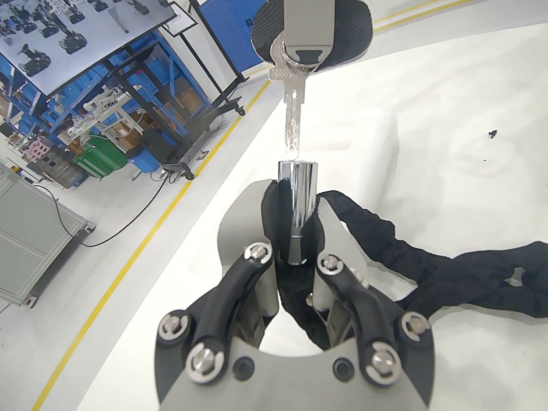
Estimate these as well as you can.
### What is the longest measurement of the chrome cylinder? Roughly is fine.
5 centimetres

### How about the chrome cylinder, does it exceed 4 centimetres across? Write 1 for yes and 0 for no.
0

